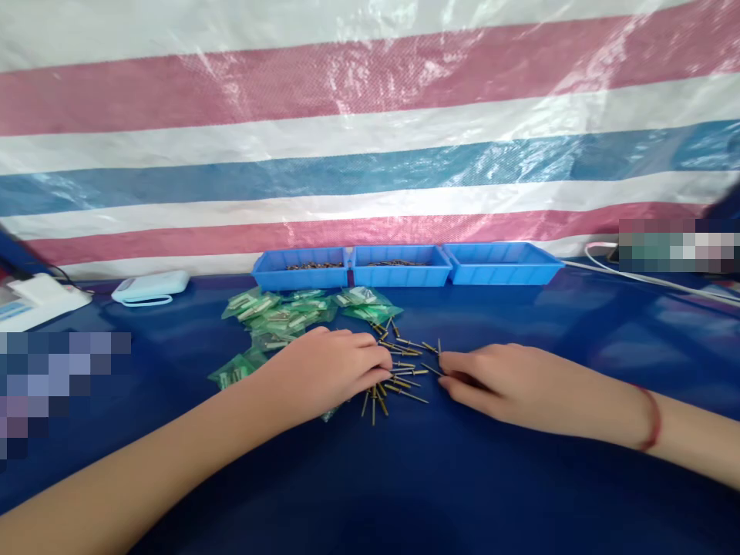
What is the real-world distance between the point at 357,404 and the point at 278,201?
1.303 feet

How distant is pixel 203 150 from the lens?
308 mm

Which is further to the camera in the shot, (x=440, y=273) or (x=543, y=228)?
(x=543, y=228)

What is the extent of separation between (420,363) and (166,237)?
1.695 feet

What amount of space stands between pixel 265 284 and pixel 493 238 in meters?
0.411

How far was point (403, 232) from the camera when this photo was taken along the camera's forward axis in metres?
0.456

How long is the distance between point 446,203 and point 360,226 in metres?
0.152

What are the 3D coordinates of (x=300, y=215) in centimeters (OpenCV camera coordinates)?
(-12.7, -14.8, 42.6)

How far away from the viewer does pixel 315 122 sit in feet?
0.991

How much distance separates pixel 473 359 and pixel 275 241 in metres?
0.402

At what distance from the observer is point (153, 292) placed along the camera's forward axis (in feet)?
1.144

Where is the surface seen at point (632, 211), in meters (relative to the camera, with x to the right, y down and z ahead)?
(0.436, -0.148, 0.458)

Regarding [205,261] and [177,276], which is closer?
[177,276]

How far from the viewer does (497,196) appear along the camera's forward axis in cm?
40.9

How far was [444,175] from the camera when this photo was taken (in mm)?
397

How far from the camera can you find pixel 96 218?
1.227 ft

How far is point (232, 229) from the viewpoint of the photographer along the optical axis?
1.389 ft

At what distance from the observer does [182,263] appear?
455 millimetres

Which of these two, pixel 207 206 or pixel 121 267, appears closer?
pixel 207 206

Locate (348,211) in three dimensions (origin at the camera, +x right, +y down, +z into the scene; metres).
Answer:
(-0.040, -0.157, 0.430)

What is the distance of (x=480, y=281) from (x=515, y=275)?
4.9cm
